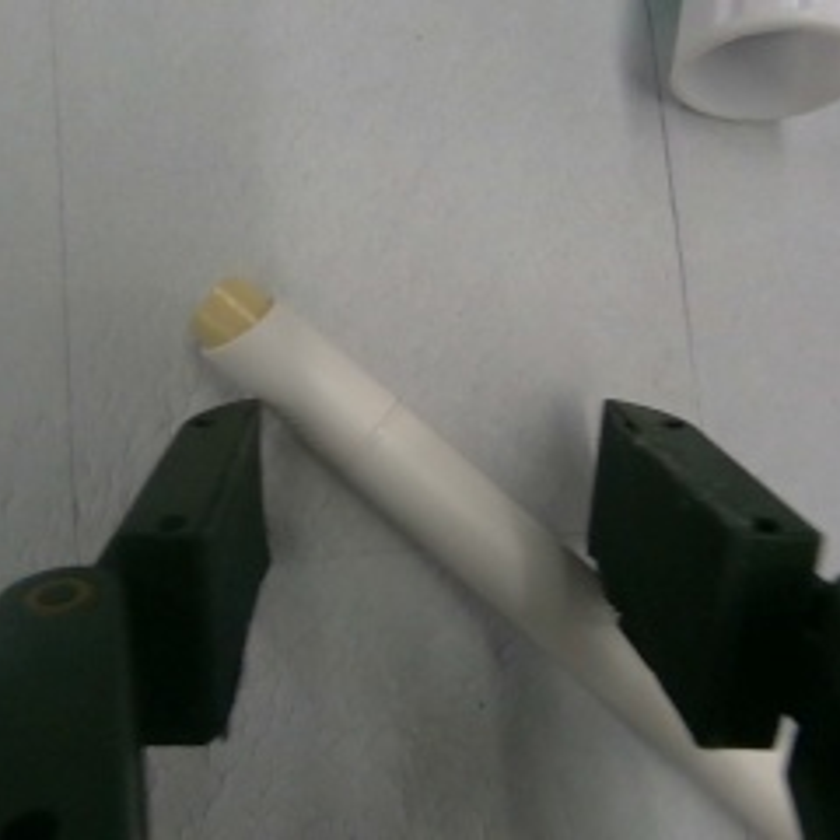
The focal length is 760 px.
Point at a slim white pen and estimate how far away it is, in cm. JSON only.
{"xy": [267, 351], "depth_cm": 10.0}
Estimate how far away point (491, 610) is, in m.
0.110
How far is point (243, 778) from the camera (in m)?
0.107
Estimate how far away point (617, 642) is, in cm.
8.9
